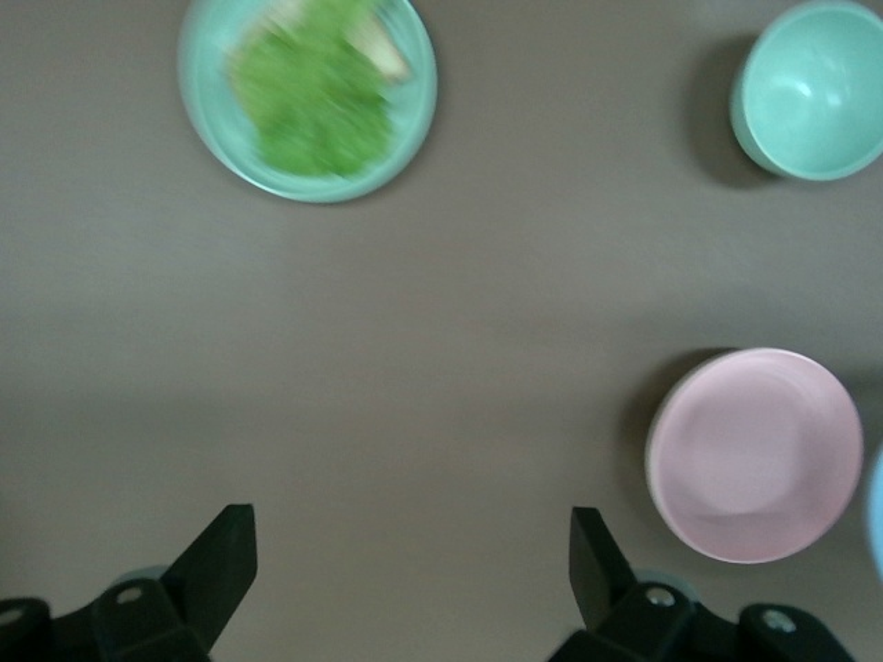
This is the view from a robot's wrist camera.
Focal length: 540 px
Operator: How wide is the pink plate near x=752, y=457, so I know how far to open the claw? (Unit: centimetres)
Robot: 20.9 centimetres
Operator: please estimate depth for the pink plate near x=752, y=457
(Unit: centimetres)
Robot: 50.1 centimetres
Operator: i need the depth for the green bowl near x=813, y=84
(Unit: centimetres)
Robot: 45.9 centimetres
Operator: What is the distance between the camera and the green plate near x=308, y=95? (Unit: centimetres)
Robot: 42.7 centimetres
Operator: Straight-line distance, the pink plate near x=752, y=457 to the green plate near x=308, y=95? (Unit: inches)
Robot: 20.1 inches
